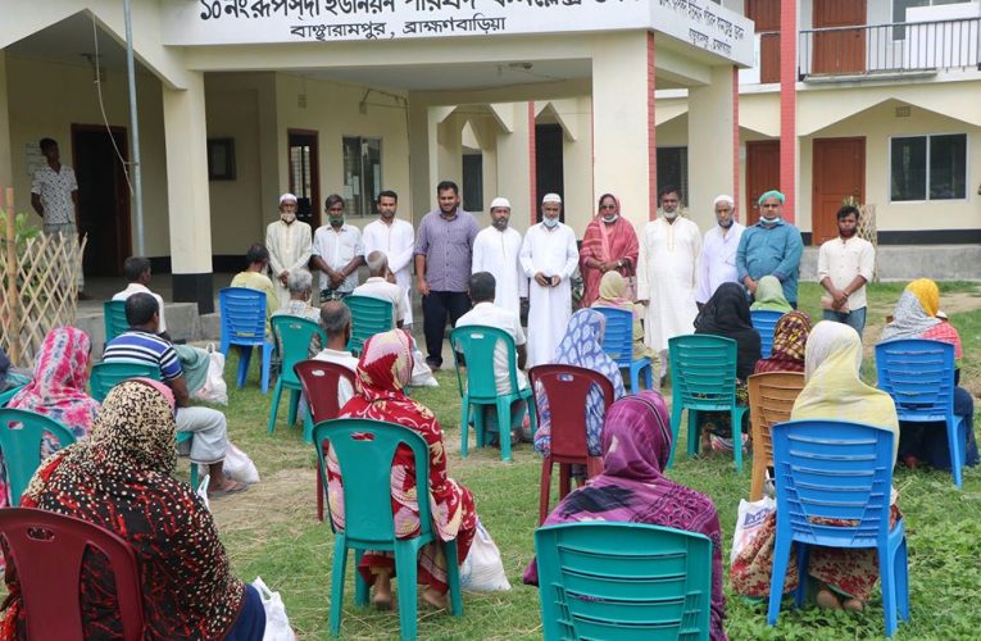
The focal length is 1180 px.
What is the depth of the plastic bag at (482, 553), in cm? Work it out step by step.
Edge pixels: (477, 521), (499, 591)
Actual size ≈ 29.6 cm
Size in pixels = √((499 - 477)² + (591 - 521)²) = 73 px
Depth = focal length × actual size / size in pixels = 1180 × 29.6 / 73 = 478.5 cm
